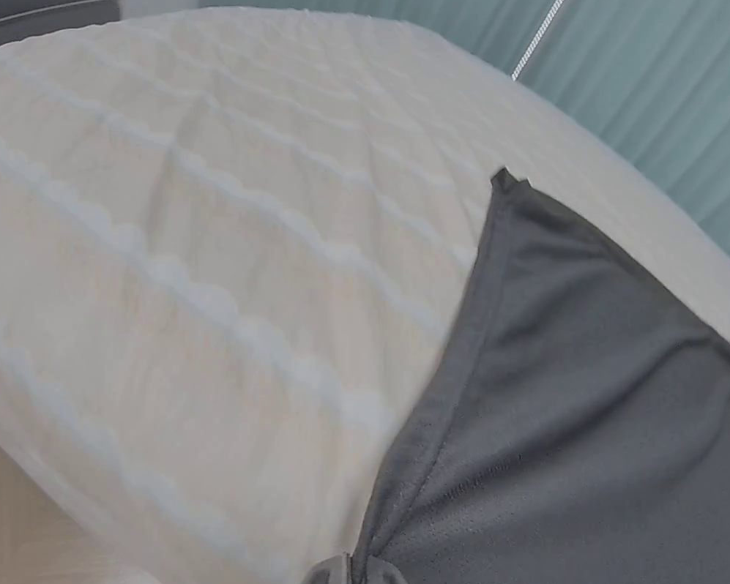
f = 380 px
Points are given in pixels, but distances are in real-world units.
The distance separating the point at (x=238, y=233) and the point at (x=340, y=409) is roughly 11cm.
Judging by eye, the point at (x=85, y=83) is 26cm from the camera.
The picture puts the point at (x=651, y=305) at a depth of 33cm.
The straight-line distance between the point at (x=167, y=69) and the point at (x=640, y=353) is 47cm.
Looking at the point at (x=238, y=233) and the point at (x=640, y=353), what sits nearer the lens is the point at (x=238, y=233).
